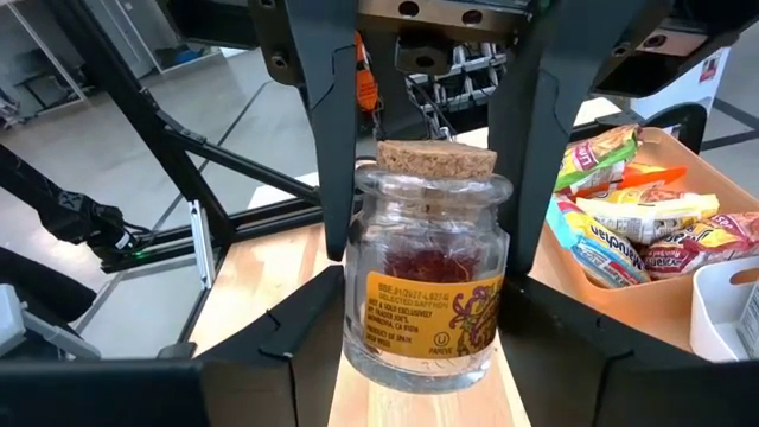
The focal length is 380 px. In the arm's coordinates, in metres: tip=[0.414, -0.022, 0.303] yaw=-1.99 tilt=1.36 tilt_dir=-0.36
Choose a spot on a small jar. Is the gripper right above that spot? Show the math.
Small jar: at (428, 241)
Going straight down, the gripper lands at: (417, 282)
Error right in the image ≈ 0.007 m
Error up in the image ≈ -0.011 m (measured in the arm's xy plane; from this camera angle, the point appears above the landing spot)
Image right, in the arm's axes = (cos(yaw), sin(yaw)) = (cos(-1.99), sin(-1.99)) = (-0.407, -0.913)
Image up, in the arm's axes = (-sin(yaw), cos(yaw)) = (0.913, -0.407)
Move = error right × image right + error up × image up = 0.007 × (-0.407, -0.913) + (-0.011) × (0.913, -0.407) = (-0.013, -0.002) m
Target = tip + move = (0.414, -0.022) + (-0.013, -0.002) = (0.401, -0.024) m
Distance to move = √((-0.013)² + (-0.002)²) = 0.013 m
Lined up (within 0.02 m)? 0.013 < 0.02, so yes
